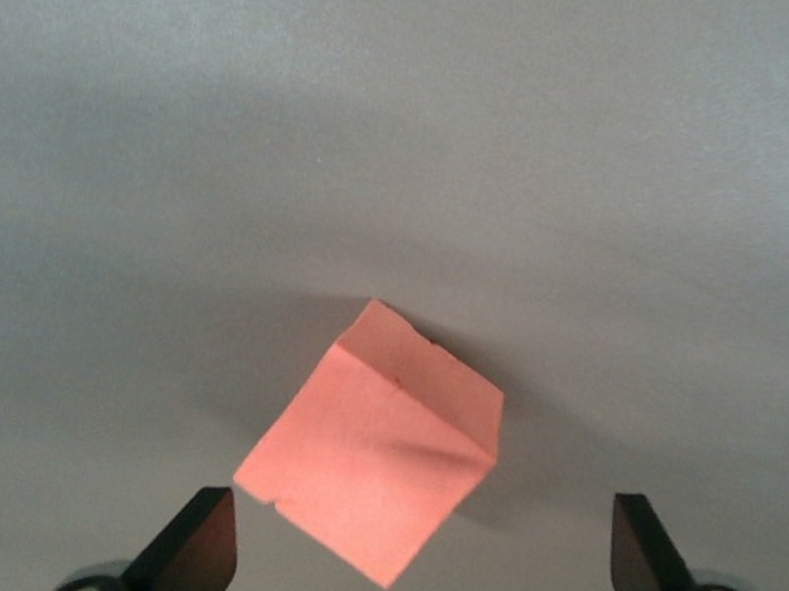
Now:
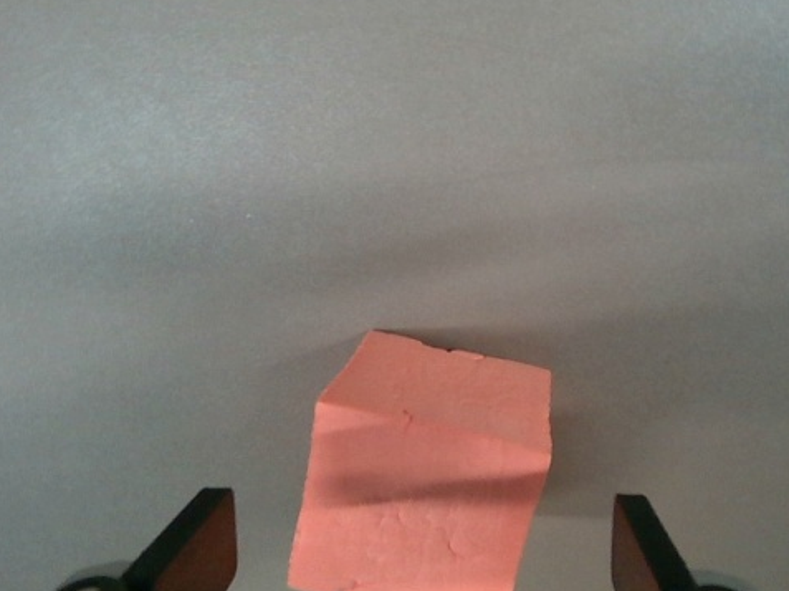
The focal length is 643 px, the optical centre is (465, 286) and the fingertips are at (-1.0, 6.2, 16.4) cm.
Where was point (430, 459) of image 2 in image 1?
[400, 424]
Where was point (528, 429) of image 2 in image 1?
[482, 433]
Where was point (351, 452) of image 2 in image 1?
[340, 393]
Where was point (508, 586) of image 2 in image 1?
[413, 547]
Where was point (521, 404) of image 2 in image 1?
[480, 411]
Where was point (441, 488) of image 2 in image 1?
[398, 450]
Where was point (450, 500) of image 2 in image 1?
[400, 463]
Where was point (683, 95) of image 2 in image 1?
[701, 230]
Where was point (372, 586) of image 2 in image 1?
[304, 507]
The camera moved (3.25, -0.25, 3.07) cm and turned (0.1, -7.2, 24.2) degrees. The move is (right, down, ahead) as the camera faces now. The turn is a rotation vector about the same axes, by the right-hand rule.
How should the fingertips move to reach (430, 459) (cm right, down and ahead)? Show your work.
Same point in image 1: (400, 424)
Lens distortion: small
Without the rotation = (400, 424) rotated by (-0.1, 7.2, -24.2) degrees = (541, 423)
Disparity in x = 541 − 430 = 111 px
Pixels from centre = 541 − 465 = 76 px
Depth = (focal length × move right − pixels from centre × move ahead) ÷ disparity = (643 × 3.25 − 76 × 3.07) ÷ 111 = (2089.75 − 233.32) ÷ 111 = 1856.43 ÷ 111 = 16.7 cm
Right of the camera = (x − centre x) × depth ÷ focal length = (430 − 465) × 16.7 ÷ 643 = -0.9 cm
Down from the camera = (y − centre y) × depth ÷ focal length = (459 − 286) × 16.7 ÷ 643 = 4.5 cm
From the fingertips = (right, down, depth) − fingertips = (-0.9, 4.5, 16.7) − (-1.0, 6.2, 16.4) = (0.1, -1.7, 0.3) cm
Would closing now pinch that exact spot? maybe
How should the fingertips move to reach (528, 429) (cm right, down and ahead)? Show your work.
Same point in image 1: (482, 433)
Lens distortion: small
Without the rotation = (482, 433) rotated by (-0.1, 7.2, -24.2) degrees = (622, 399)
Disparity in x = 622 − 528 = 94 px
Pixels from centre = 622 − 465 = 157 px
Depth = (focal length × move right − pixels from centre × move ahead) ÷ disparity = (643 × 3.25 − 157 × 3.07) ÷ 94 = (2089.75 − 481.99) ÷ 94 = 1607.76 ÷ 94 = 17.1 cm
Right of the camera = (x − centre x) × depth ÷ focal length = (528 − 465) × 17.1 ÷ 643 = 1.7 cm
Down from the camera = (y − centre y) × depth ÷ focal length = (429 − 286) × 17.1 ÷ 643 = 3.8 cm
From the fingertips = (right, down, depth) − fingertips = (1.7, 3.8, 17.1) − (-1.0, 6.2, 16.4) = (2.7, -2.4, 0.7) cm
Would closing now pinch that exact spot? no
